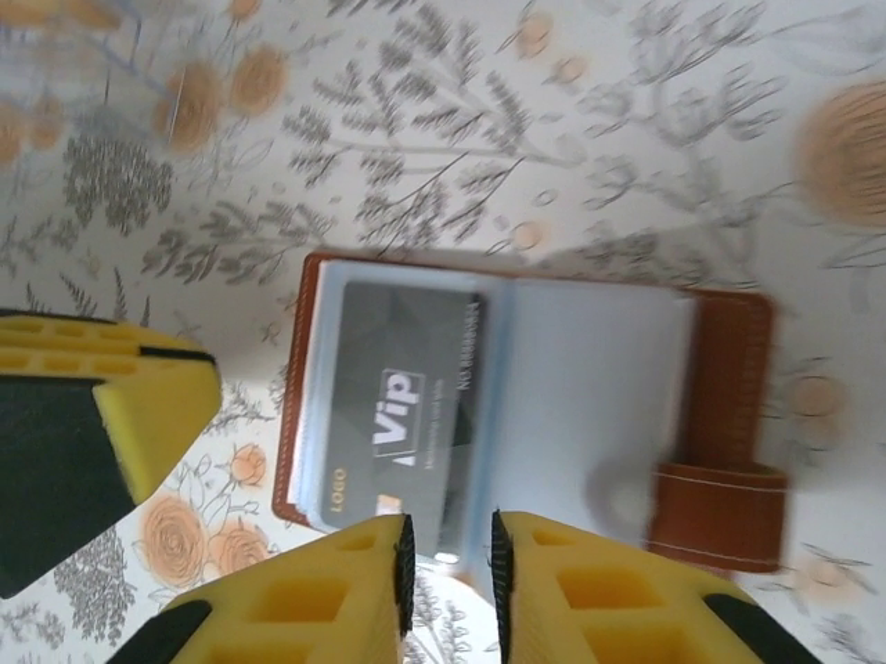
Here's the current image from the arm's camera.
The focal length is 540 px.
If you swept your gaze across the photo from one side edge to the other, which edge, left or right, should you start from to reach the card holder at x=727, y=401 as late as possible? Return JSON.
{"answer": "left"}
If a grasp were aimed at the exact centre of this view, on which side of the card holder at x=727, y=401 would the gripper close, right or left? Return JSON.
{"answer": "left"}
